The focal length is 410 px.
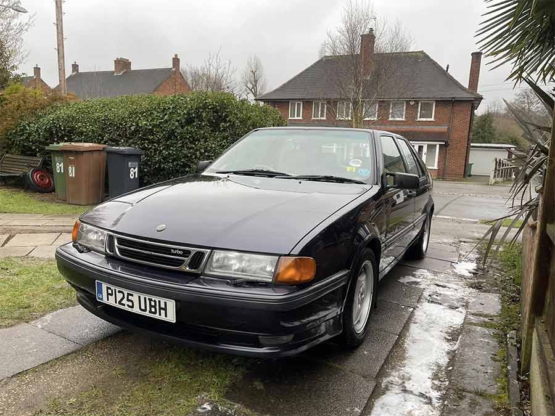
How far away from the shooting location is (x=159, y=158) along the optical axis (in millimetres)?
7859

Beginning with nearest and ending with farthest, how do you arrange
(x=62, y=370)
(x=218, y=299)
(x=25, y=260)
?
(x=218, y=299) < (x=62, y=370) < (x=25, y=260)

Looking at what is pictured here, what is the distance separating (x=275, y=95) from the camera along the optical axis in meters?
30.6

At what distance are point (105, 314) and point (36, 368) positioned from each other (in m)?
0.53

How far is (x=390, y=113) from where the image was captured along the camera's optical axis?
80.5 ft

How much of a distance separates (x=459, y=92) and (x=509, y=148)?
80.6ft

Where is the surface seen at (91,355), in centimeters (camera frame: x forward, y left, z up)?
(268, 120, -96)

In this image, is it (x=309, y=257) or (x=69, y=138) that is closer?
(x=309, y=257)

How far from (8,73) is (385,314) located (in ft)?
50.7

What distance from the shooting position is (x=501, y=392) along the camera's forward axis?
2.46 meters

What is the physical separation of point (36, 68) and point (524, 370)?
5278 cm

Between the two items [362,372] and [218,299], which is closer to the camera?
[218,299]

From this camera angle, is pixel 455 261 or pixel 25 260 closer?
pixel 25 260

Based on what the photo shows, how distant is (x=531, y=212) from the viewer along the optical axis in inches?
127

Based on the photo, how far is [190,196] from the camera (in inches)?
110

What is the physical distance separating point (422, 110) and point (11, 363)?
91.9ft

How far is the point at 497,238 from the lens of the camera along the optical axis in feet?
22.7

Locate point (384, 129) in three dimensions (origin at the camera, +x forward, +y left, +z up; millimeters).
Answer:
(27078, -6992, 5158)

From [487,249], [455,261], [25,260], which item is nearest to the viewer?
[487,249]

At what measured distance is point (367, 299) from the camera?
9.82 feet

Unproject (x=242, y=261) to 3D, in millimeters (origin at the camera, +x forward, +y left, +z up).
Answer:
(2123, 179, -272)

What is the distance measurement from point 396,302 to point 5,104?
33.0 feet

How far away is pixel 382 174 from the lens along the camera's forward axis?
11.0 ft
